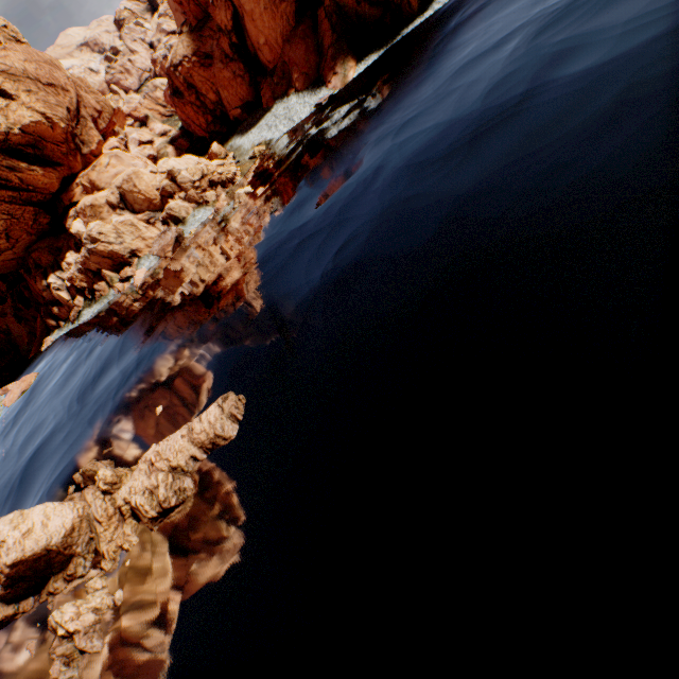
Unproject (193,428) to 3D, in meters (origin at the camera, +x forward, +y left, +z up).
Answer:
(13.07, 5.62, -3.41)

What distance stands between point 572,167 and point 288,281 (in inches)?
485

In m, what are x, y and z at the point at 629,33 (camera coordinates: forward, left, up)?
(13.36, -11.42, 12.04)

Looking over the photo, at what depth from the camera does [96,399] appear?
922 inches

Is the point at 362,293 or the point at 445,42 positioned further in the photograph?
the point at 445,42

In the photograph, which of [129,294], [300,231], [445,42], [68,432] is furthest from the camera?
[129,294]

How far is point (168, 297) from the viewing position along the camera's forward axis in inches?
1120

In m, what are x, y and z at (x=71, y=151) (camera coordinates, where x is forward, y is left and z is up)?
(44.50, 35.11, 24.68)

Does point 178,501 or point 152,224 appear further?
point 152,224

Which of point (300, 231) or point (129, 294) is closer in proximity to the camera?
point (300, 231)

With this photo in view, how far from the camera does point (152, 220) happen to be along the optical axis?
138 ft

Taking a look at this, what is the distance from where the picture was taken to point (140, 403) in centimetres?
1883

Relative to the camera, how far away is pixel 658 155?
9.24 metres

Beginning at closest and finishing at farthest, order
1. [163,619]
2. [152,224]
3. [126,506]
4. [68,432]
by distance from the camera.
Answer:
[163,619] < [126,506] < [68,432] < [152,224]

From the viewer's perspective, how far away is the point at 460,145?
615 inches

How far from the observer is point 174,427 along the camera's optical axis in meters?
15.3

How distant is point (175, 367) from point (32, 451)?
51.3 feet

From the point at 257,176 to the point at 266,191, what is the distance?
7.69 meters

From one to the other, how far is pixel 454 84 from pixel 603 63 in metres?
9.30

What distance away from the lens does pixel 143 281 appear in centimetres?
3775

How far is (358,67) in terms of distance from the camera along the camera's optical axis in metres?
39.3

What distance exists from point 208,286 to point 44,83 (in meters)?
44.7

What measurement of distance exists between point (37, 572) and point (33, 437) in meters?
18.5
